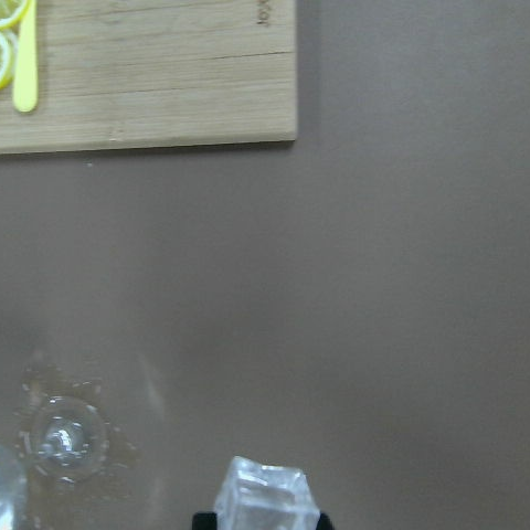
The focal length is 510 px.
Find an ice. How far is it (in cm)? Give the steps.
Pixel: (261, 497)
Endpoints: (220, 493), (309, 493)
Apparent size = 309 - 220 = 89 px
Actual size ≈ 3.0 cm
Distance = focal length * actual size / apparent size = 510 * 3.0 / 89 = 17.2 cm
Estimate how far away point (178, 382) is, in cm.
41.1
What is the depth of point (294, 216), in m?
0.399
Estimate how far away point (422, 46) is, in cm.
38.6
